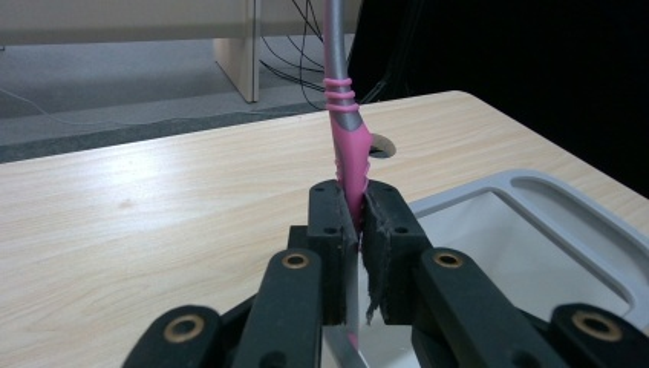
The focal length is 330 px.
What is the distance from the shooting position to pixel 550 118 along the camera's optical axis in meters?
0.84

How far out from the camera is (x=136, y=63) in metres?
1.77

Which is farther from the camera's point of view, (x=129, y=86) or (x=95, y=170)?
(x=129, y=86)

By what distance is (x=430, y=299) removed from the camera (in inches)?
2.52

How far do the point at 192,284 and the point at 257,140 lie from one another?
0.18m

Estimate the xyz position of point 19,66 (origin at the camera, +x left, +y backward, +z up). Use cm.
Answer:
(142.7, -154.3, 54.9)

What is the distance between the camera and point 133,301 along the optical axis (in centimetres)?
20.4

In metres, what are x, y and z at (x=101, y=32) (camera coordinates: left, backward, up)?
(0.790, -1.167, 0.536)

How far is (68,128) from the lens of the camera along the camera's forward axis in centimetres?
127.7

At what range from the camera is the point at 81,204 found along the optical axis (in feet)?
0.83

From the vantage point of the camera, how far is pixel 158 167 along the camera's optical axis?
297mm

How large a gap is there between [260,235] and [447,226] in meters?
0.14

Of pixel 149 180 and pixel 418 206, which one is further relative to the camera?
pixel 149 180

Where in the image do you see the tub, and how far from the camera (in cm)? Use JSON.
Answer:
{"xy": [536, 230], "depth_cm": 15.2}

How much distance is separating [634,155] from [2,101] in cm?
207.7

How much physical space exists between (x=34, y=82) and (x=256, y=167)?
1.74 m

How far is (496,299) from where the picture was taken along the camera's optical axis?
0.189 ft

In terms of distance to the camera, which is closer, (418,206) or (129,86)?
(418,206)
